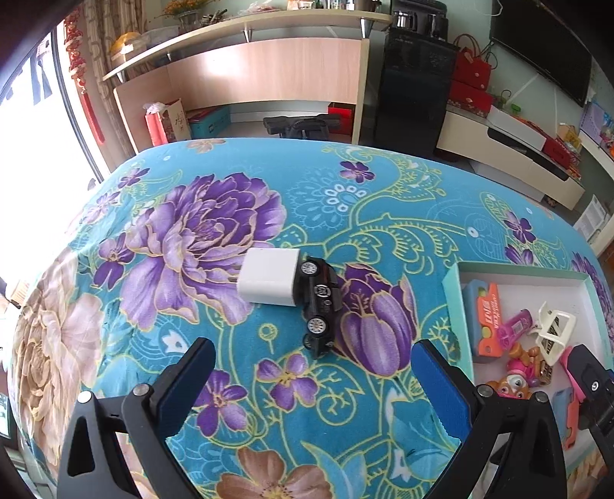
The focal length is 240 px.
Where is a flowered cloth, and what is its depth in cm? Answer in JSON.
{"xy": [280, 423], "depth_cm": 13.1}
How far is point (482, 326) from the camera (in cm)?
14.5
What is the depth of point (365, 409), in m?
0.137
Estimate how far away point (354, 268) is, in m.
0.201
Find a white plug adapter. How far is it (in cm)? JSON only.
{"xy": [267, 274], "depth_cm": 16.7}
